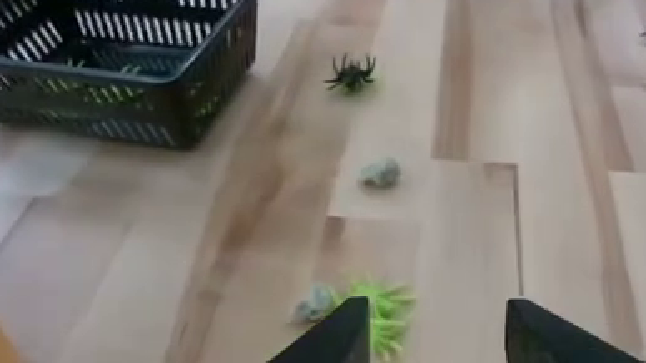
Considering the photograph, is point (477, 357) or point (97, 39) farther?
point (97, 39)

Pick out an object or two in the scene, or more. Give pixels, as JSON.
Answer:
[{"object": "green spider", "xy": [378, 312]}]

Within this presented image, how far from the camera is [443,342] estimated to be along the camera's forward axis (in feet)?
0.639

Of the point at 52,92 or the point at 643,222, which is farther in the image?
the point at 52,92

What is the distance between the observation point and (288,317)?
0.212 metres

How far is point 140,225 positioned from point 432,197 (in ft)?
0.441

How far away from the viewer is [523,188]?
0.247 m

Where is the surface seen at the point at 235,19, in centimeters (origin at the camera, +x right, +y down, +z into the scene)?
(-4.4, -8.3, 29.5)

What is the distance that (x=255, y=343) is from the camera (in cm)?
20.5

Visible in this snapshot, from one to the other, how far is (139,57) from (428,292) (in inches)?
9.63

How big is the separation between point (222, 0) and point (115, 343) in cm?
20.4

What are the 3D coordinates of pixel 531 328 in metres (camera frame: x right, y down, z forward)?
(0.035, 0.025, 0.085)

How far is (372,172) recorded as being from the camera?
25.8cm

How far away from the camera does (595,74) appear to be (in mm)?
307

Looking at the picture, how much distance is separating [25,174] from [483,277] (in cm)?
23.2

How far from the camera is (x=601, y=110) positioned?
28.2cm

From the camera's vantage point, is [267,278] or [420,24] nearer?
[267,278]

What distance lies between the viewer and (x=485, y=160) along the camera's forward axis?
0.264 metres
